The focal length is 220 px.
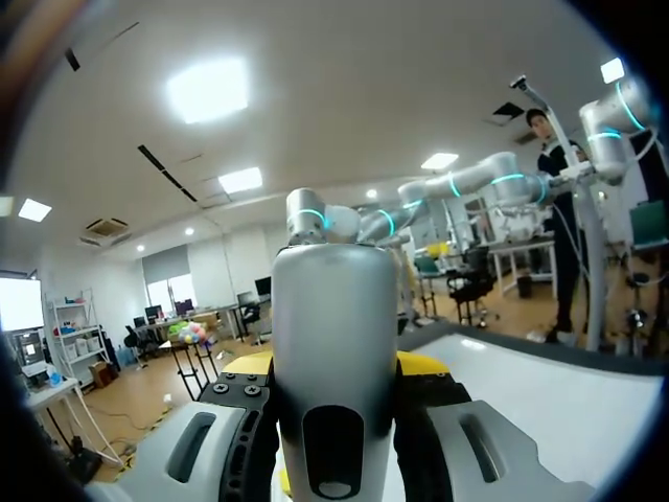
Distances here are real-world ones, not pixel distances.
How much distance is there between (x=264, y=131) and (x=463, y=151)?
3.571m

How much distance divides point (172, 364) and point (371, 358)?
14.875ft

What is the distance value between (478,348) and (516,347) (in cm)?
11.9

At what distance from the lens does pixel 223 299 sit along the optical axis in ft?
13.929

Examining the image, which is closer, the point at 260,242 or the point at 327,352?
the point at 327,352

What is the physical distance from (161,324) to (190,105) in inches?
171.79

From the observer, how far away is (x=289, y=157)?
2.726 m

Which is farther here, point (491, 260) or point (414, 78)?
point (491, 260)

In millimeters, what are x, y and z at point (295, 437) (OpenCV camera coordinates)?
(-19, 74, 69)

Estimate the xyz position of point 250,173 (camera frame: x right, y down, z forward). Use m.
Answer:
(-1.255, -1.202, 2.768)

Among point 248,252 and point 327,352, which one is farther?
point 248,252

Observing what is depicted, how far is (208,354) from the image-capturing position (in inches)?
85.21

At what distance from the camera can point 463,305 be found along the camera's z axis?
9.129 ft

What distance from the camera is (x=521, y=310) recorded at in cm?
198.5

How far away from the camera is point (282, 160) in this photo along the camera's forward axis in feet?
9.081

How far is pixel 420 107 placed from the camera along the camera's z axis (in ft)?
6.817

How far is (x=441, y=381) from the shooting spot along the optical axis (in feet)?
0.229

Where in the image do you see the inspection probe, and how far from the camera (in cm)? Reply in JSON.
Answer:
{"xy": [335, 303], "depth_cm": 7.2}
